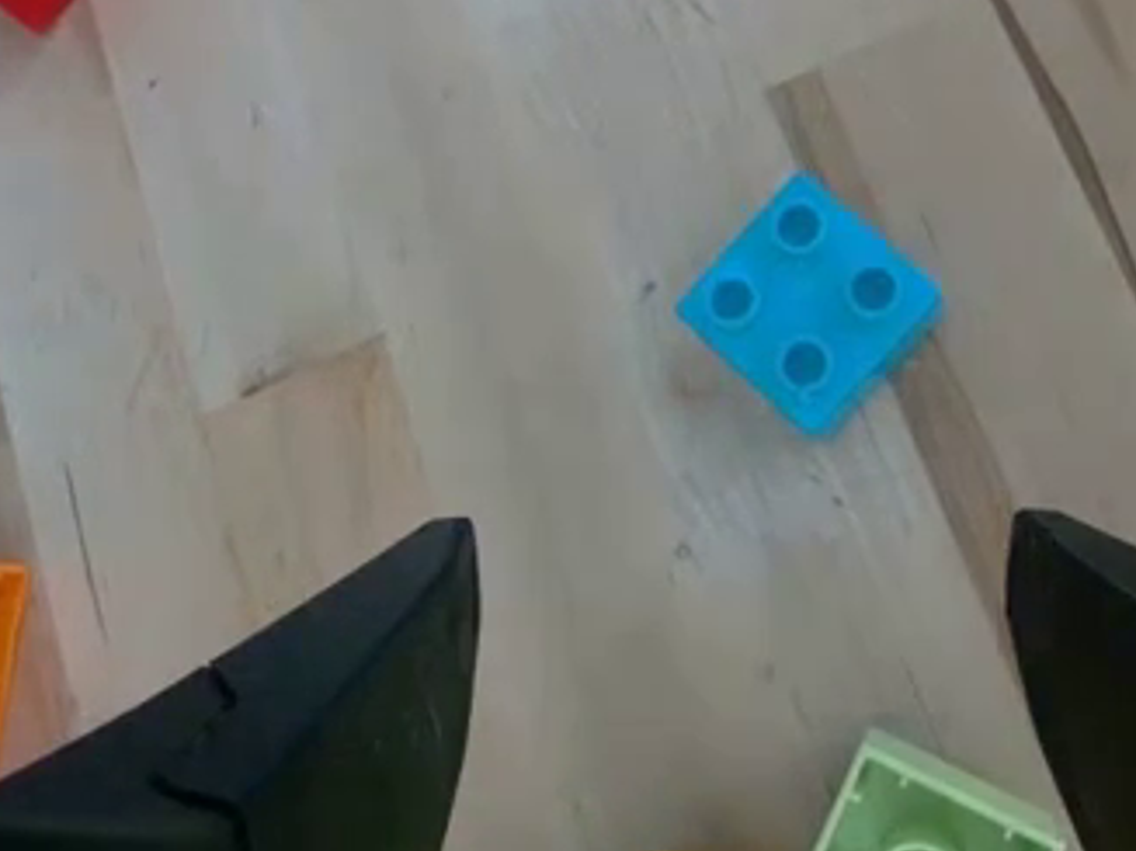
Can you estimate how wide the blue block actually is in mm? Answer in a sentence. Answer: It measures about 32 millimetres.
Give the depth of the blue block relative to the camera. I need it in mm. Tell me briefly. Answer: 184 millimetres or so.
